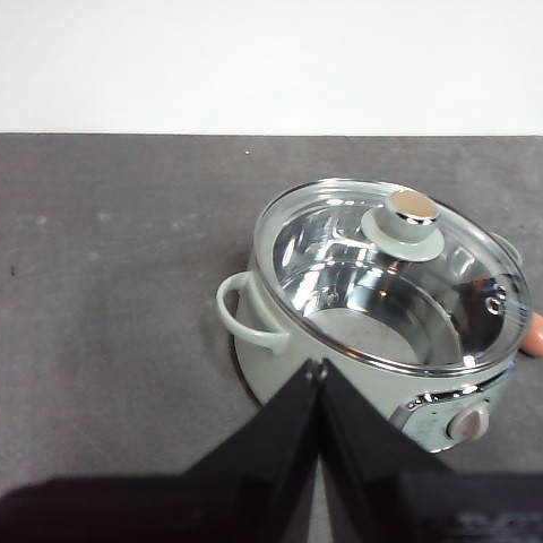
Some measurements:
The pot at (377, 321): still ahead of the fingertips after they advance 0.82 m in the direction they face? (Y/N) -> N.
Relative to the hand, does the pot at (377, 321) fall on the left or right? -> Right.
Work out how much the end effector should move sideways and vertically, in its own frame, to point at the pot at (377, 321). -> Right by 0.062 m, then down by 0.163 m.
